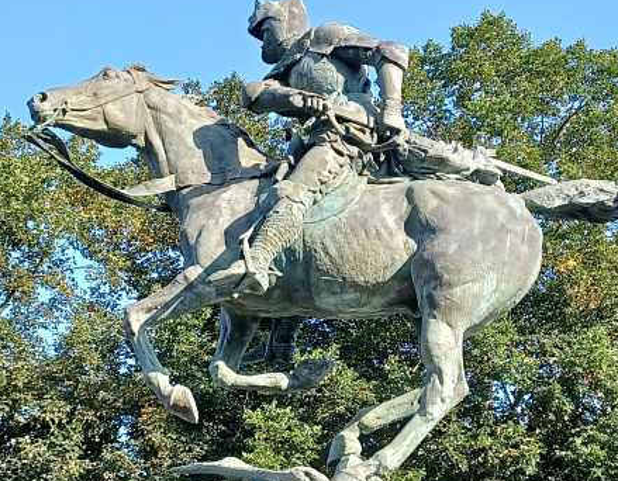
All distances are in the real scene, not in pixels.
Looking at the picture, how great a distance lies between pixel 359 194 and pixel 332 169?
0.26 meters

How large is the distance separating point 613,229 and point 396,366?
6815 mm

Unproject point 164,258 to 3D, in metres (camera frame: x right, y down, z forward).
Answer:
(-3.25, 0.39, 25.34)

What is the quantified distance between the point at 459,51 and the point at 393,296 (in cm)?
1931

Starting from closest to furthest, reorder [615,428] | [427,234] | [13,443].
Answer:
[427,234] → [615,428] → [13,443]

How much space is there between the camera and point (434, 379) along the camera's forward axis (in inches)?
283

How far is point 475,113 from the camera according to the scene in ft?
76.9

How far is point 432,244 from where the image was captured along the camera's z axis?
7.41 m

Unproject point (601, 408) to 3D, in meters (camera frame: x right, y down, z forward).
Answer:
(5.28, 3.03, 20.29)

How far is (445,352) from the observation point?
7.25 metres

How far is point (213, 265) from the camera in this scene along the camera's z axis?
7.54 metres

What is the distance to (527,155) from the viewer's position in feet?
73.9

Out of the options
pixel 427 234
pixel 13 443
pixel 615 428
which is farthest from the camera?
pixel 13 443

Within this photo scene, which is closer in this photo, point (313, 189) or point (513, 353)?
point (313, 189)

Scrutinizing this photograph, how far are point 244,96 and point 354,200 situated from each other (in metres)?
1.20

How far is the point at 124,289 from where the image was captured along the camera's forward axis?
986 inches

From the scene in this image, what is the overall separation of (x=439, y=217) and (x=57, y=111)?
9.24 feet

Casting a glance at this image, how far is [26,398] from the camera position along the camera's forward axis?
22231 mm

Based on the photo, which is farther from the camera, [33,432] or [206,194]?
[33,432]

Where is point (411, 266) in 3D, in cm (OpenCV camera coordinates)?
(68, 17, 751)

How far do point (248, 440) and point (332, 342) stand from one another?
11.9 feet

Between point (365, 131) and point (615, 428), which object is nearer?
point (365, 131)

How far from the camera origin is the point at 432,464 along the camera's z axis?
2035cm
